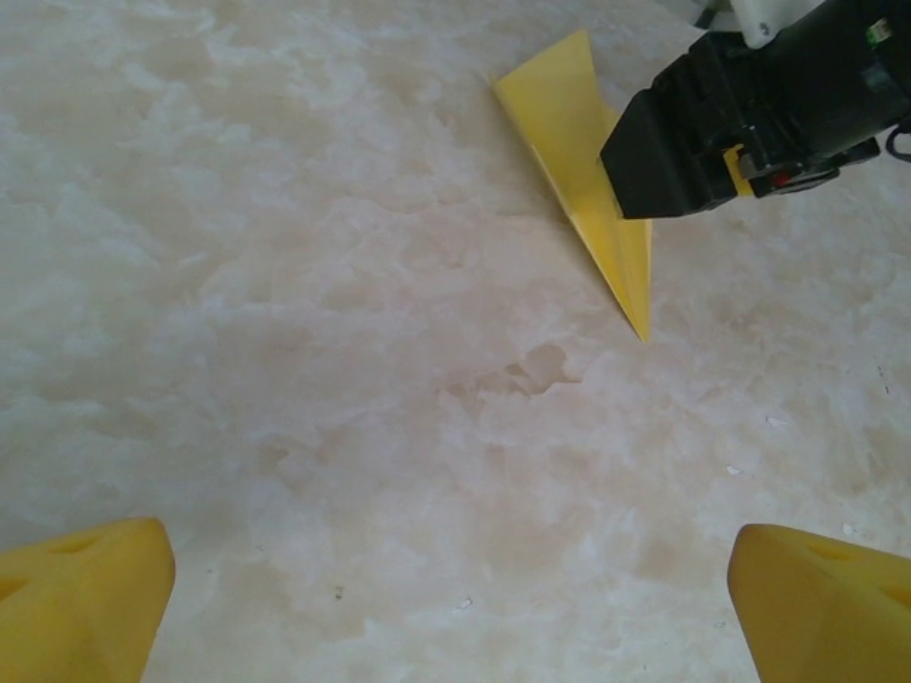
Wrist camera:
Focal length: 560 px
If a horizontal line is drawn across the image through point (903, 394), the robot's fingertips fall below it.
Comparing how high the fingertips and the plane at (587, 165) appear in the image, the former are lower.
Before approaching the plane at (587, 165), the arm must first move 8.3 centimetres right and 2.1 centimetres up.
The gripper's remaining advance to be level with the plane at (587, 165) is 28.6 centimetres.
